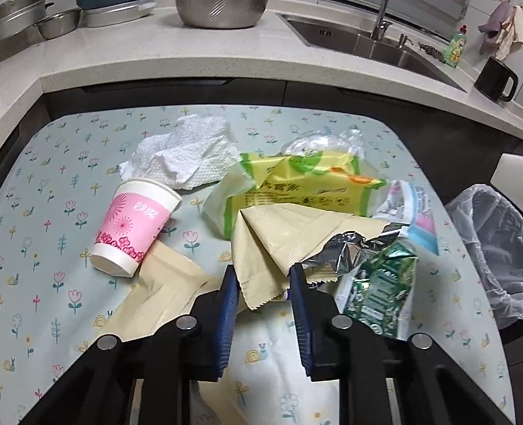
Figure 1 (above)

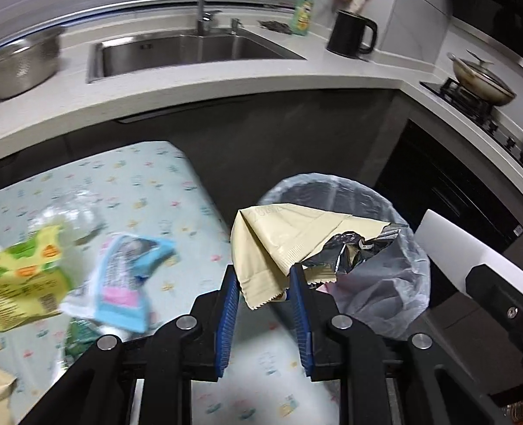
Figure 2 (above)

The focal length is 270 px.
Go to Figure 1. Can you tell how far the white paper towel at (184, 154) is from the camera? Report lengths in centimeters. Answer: 27.6 centimeters.
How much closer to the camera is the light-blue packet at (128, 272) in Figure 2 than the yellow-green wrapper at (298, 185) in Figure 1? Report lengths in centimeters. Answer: 3.3 centimeters.
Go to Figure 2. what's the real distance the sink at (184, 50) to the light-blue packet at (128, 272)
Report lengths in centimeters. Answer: 88.1 centimeters.
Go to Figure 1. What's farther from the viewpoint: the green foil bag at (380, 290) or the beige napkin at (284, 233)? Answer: The green foil bag.
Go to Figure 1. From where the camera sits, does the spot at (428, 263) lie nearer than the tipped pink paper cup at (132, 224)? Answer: No.
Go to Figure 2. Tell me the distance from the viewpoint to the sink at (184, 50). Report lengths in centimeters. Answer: 80.5 centimeters.
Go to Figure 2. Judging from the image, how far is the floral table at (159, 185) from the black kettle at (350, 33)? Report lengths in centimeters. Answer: 83.1 centimeters.
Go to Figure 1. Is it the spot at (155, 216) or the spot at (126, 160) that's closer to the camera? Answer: The spot at (155, 216).
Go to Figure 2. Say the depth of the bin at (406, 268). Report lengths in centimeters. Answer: 35.1 centimeters.
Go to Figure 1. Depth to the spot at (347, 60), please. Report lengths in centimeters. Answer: 49.3 centimeters.
